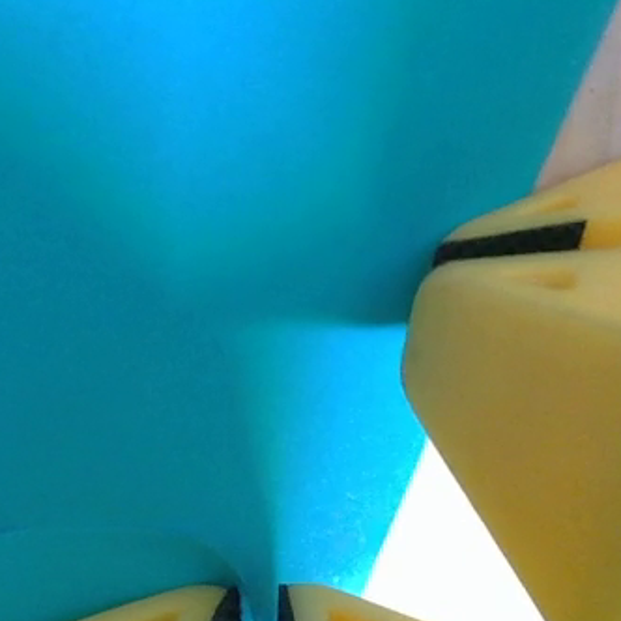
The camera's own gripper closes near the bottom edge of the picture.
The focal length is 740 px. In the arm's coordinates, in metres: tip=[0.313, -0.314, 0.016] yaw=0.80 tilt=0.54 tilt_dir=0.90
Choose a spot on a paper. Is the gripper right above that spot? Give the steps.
Paper: at (32, 231)
Spot straight below the gripper: (243, 608)
Offset right in the image ≈ -0.020 m
Offset up in the image ≈ 0.053 m
Image right, in the arm's axes = (cos(yaw), sin(yaw)) = (cos(0.80), sin(0.80)) = (0.697, 0.717)
Image up, in the arm's axes = (-sin(yaw), cos(yaw)) = (-0.717, 0.697)
Move = offset right × image right + offset up × image up = -0.020 × (0.697, 0.717) + 0.053 × (-0.717, 0.697) = (-0.052, 0.023) m
Goal = tip + move = (0.313, -0.314) + (-0.052, 0.023) = (0.261, -0.291) m
Distance to move = √((-0.052)² + 0.023²) = 0.057 m
Lined up (within 0.02 m)? 0.057 ≥ 0.02, so no
